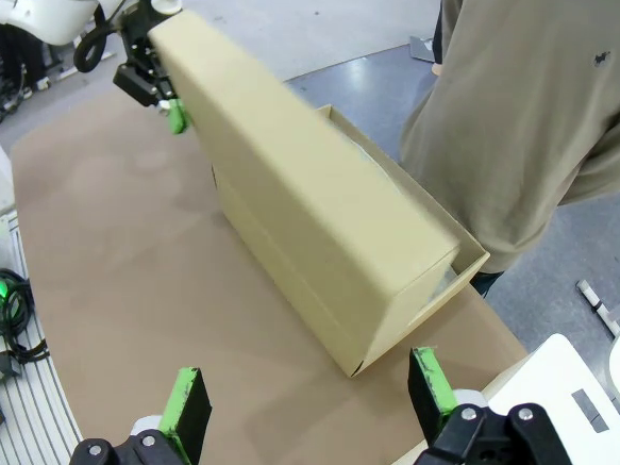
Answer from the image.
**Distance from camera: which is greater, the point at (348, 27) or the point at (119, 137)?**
the point at (348, 27)

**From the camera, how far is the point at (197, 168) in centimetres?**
65.0 cm

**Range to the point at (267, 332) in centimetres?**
48.9 cm

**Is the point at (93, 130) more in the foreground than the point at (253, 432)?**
no

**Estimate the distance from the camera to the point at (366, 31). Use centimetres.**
221.0 cm

